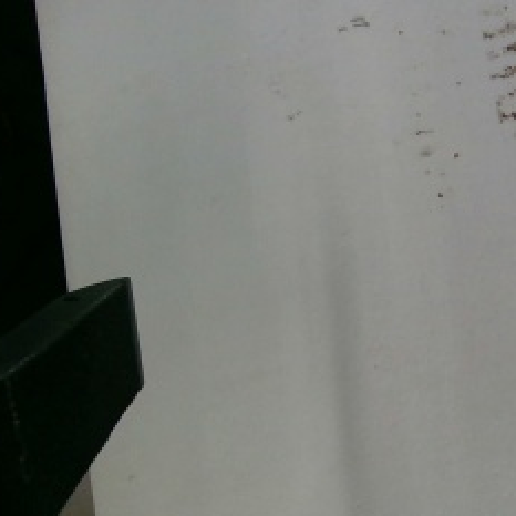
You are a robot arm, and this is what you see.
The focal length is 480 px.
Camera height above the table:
0.233 meters
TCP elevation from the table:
0.120 meters
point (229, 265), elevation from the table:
0.000 meters
